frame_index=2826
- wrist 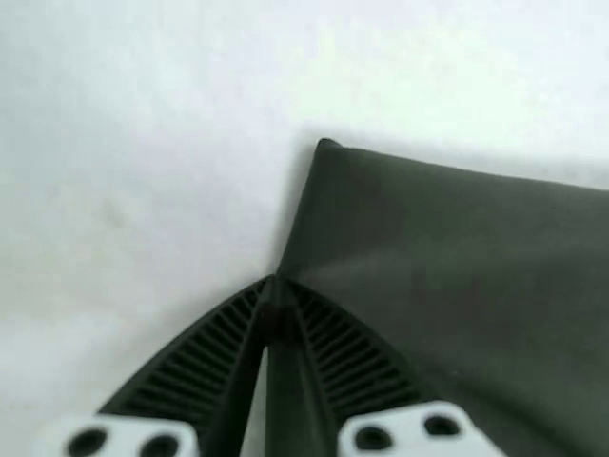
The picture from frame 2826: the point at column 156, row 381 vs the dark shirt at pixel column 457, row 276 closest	the point at column 156, row 381
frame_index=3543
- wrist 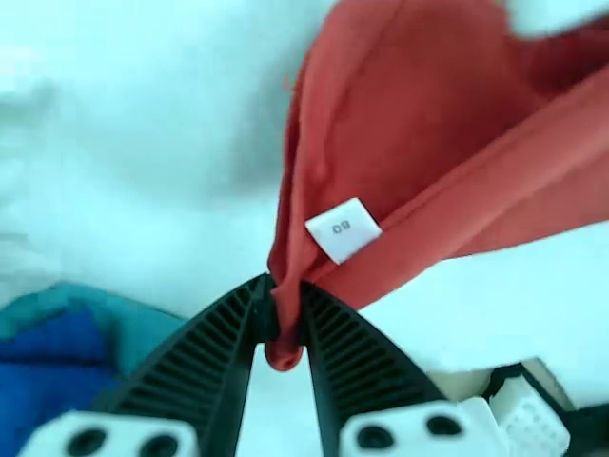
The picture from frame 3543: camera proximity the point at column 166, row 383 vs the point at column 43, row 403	the point at column 166, row 383
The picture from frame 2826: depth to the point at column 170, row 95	11.9 cm
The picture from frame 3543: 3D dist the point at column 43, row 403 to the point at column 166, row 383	10.3 cm
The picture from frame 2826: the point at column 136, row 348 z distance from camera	13.1 cm
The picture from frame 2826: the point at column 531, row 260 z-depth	13.6 cm
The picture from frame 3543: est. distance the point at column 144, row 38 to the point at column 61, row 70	3.3 cm
